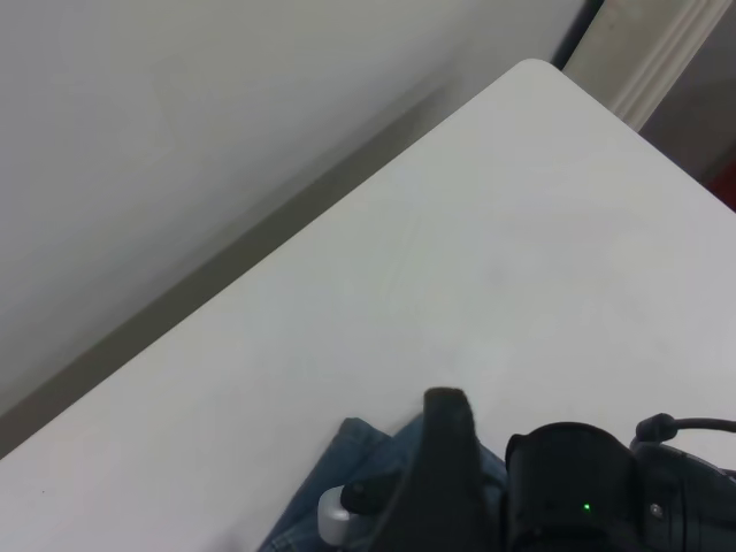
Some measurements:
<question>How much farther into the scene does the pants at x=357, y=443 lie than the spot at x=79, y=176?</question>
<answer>8.8 centimeters</answer>
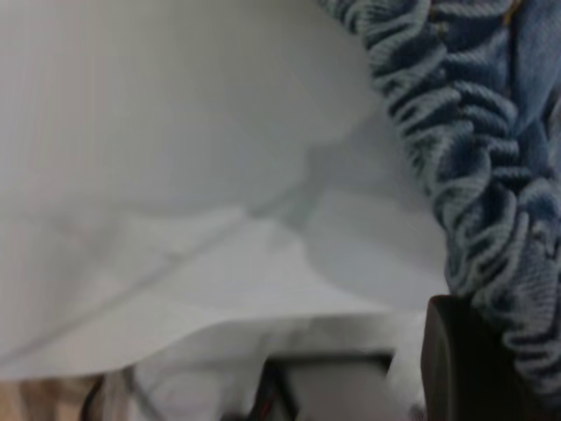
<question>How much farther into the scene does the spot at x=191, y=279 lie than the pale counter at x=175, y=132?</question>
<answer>3.2 centimeters</answer>
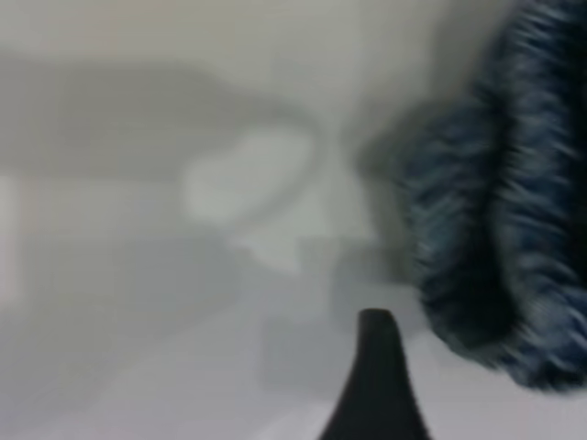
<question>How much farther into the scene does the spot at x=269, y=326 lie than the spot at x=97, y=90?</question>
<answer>2.3 centimeters</answer>
